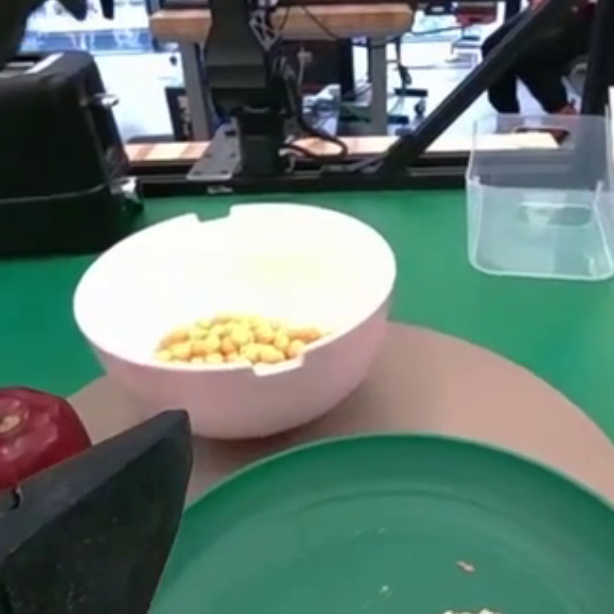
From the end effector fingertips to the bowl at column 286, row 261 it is 13.2 in.
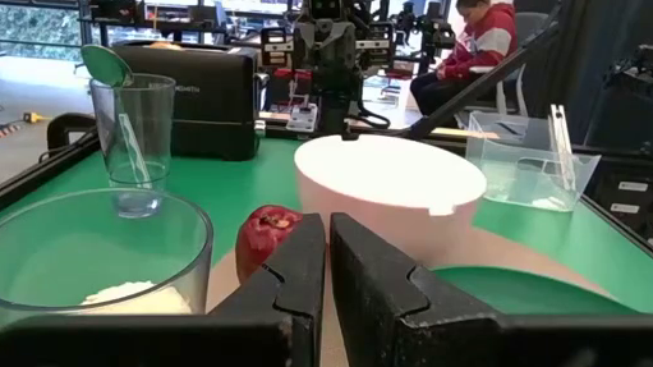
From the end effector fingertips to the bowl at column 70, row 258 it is 5.3 in.
